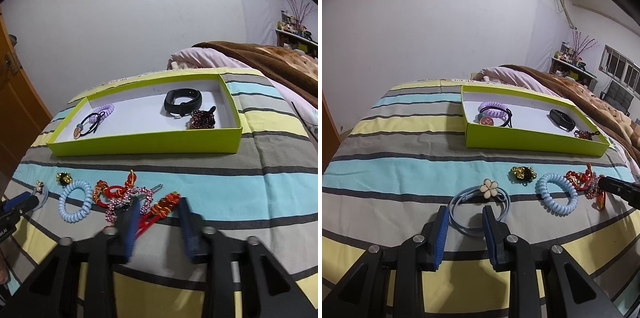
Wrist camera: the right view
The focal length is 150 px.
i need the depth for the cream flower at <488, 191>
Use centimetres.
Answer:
13.1
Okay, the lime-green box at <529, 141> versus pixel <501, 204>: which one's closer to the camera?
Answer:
pixel <501, 204>
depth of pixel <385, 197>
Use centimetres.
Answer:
11.9
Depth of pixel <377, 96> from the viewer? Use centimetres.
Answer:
88.2
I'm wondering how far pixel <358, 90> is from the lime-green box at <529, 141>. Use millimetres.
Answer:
1212
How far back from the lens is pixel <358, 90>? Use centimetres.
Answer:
74.6
